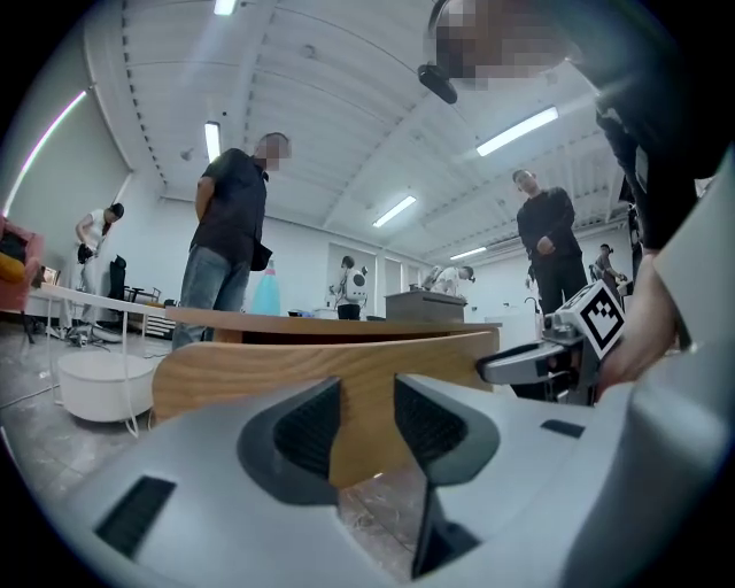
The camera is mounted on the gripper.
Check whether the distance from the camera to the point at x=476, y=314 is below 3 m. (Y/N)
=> N.
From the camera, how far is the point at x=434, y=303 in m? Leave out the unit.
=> 1.46
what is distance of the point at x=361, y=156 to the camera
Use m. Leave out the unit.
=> 2.15
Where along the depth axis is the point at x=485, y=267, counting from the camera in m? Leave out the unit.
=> 5.09
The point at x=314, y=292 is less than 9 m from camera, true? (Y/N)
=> Y.
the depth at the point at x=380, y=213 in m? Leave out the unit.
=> 3.53
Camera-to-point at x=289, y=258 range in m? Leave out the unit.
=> 3.45
